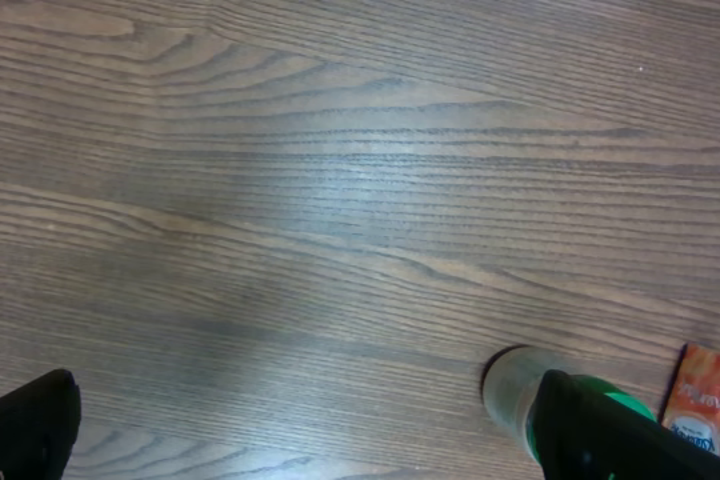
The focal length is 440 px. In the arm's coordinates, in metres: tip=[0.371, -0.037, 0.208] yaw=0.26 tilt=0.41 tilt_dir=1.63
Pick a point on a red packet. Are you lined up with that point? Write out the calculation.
Red packet: pixel (694, 415)
Spot straight below the gripper: (273, 271)
Error right in the picture ~ 0.306 m
Error up in the picture ~ -0.104 m
Picture right, in the arm's axes = (cos(yaw), sin(yaw)) = (cos(0.26), sin(0.26)) = (0.966, 0.257)
Picture up, in the arm's axes = (-sin(yaw), cos(yaw)) = (-0.257, 0.966)
Move = error right * picture right + error up * picture up = 0.306 * (0.966, 0.257) + (-0.104) * (-0.257, 0.966) = (0.322, -0.022) m
Target = tip + move = (0.371, -0.037) + (0.322, -0.022) = (0.693, -0.059) m
Length of the move = sqrt(0.322**2 + (-0.022)**2) = 0.323 m
Lined up (within 0.02 m)? 0.323 >= 0.02, so no
